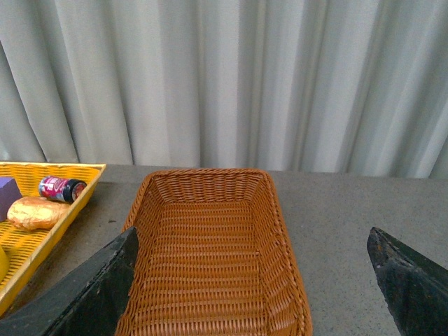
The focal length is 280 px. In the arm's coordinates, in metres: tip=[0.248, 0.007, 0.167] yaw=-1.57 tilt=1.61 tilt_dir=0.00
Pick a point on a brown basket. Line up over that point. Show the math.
Brown basket: pixel (217, 271)
Spot straight below the gripper: below the picture
Offset right in the picture ≈ -0.023 m
Offset up in the picture ≈ 0.215 m
Picture right, in the arm's axes = (cos(yaw), sin(yaw)) = (cos(-1.57), sin(-1.57)) = (0.001, -1.000)
Picture up, in the arm's axes = (-sin(yaw), cos(yaw)) = (1.000, 0.001)
Move = offset right × picture right + offset up × picture up = -0.023 × (0.001, -1.000) + 0.215 × (1.000, 0.001) = (0.215, 0.023) m
New position = tip + move = (0.248, 0.007) + (0.215, 0.023) = (0.463, 0.030) m
Distance to move = √(0.215² + 0.023²) = 0.216 m
Lined up before the move (within 0.02 m)? 0.216 ≥ 0.02, so no
